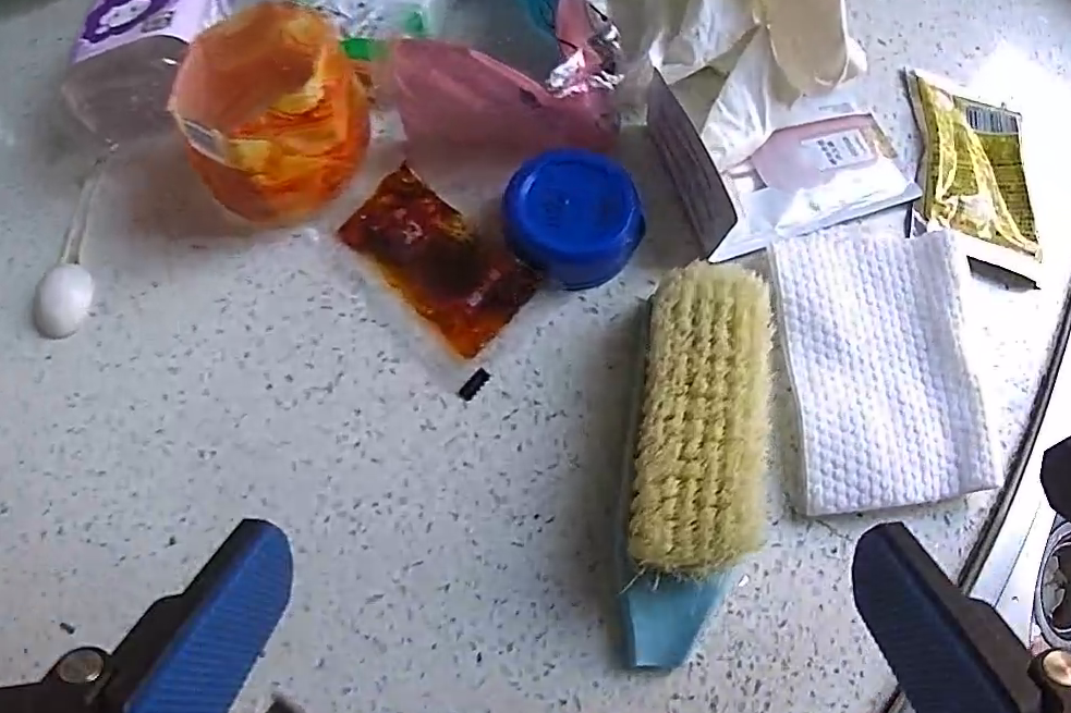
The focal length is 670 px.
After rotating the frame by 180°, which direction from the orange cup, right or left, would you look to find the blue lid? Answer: Left.
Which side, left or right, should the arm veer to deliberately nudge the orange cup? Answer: Left.
